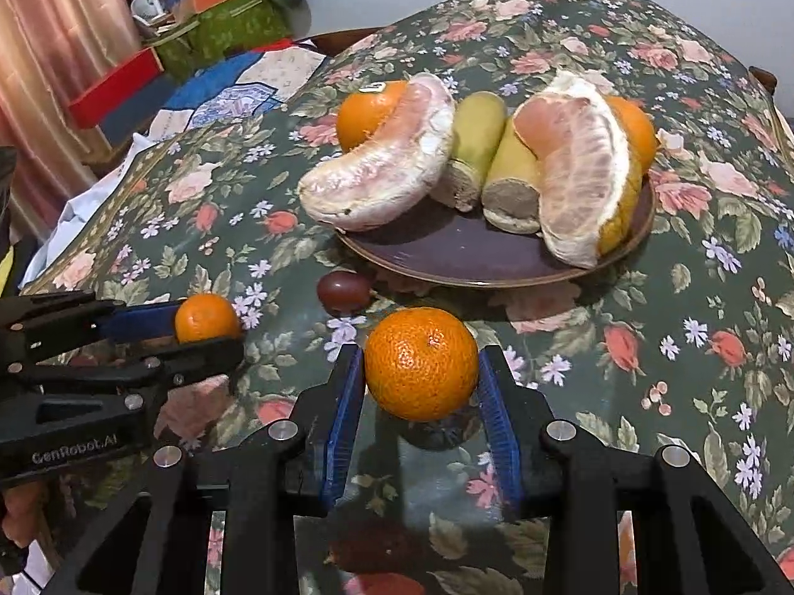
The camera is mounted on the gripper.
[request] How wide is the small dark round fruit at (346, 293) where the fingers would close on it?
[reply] About 0.027 m.
